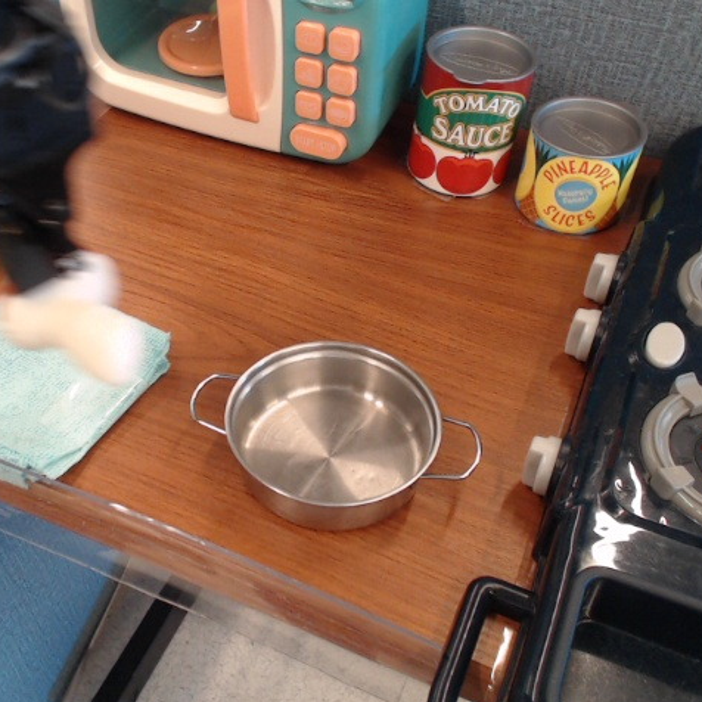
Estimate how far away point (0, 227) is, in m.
0.347
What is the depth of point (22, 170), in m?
0.335
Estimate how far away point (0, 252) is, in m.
0.382
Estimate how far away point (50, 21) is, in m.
0.323
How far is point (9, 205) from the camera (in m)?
0.344
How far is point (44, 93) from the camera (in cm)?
32.8
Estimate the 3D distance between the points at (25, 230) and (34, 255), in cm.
2.3
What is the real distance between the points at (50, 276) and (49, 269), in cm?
0.4
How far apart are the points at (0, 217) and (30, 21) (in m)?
0.072
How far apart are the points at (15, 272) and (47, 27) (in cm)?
10.0
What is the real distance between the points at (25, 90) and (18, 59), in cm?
1.4
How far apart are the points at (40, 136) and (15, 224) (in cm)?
3.6
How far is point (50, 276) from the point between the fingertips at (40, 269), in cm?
1.1
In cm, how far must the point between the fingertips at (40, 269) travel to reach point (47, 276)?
1.1
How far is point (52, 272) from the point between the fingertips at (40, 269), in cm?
1.2
